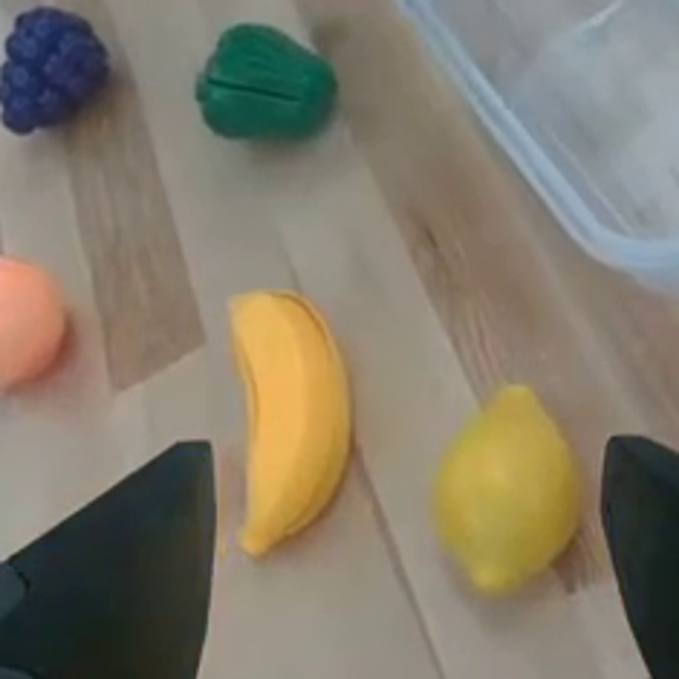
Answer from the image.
To reach the horizontal middle of the picture, the yellow fruit at (507, 489) must slide left.
The horizontal direction the yellow fruit at (507, 489) must move in the image to reach the banana is left.
The answer for where the yellow fruit at (507, 489) is vertically in the image relative to the banana is down.
